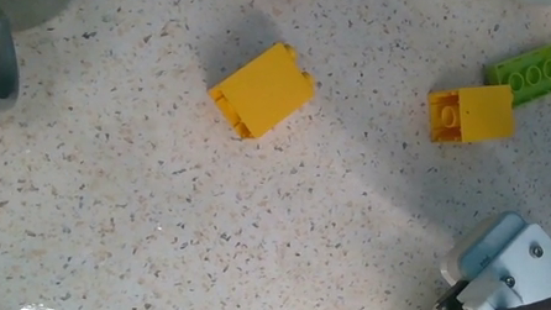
Question: Which direction, right or left as seen in the image, should the flat green brick at pixel (530, 73) be nudged to get it farther from the loose yellow brick at pixel (260, 89)?
Answer: right

Question: To guard the loose yellow brick at pixel (260, 89) against a sideways collision with the flat green brick at pixel (530, 73), on which side of the loose yellow brick at pixel (260, 89) should a bumper go, left or right?
Answer: right

